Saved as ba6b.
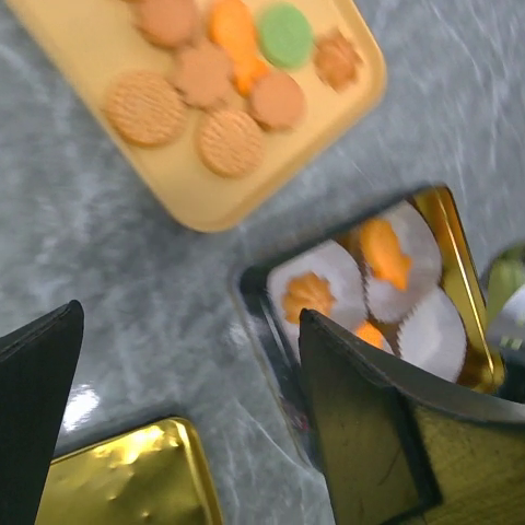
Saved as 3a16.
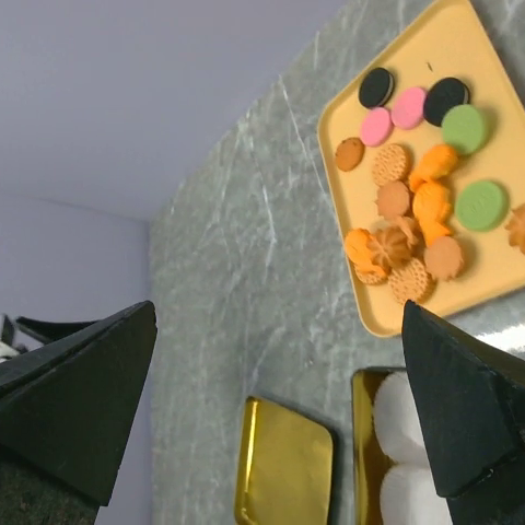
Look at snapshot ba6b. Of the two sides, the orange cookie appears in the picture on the left.
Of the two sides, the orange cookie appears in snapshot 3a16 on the right.
